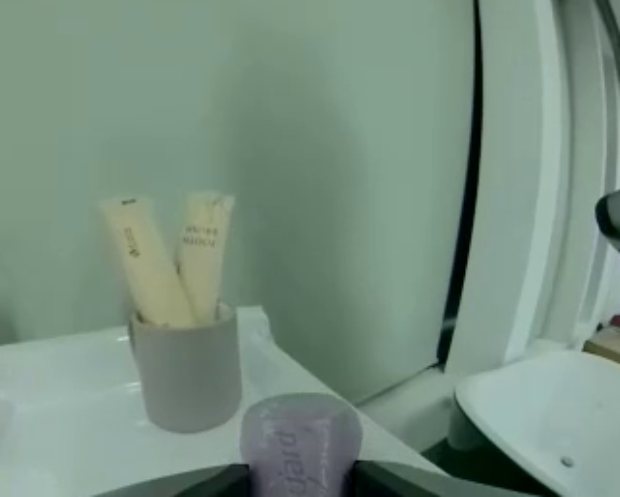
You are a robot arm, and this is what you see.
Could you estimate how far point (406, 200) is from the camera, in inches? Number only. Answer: 27.1
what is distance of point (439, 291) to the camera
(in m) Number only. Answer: 0.805
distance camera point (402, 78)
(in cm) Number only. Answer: 64.8
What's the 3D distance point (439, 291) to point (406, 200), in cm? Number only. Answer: 30.1
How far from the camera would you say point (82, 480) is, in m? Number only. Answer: 0.126
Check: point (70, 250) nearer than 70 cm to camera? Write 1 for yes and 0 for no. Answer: 1
